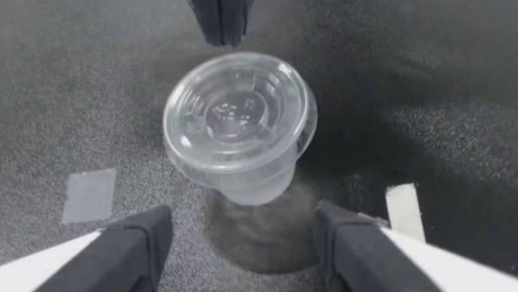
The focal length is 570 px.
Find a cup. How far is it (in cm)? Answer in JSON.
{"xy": [238, 121], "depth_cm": 16.0}
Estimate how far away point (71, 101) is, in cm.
23.2
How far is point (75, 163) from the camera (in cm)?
21.5
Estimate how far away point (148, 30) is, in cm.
24.3
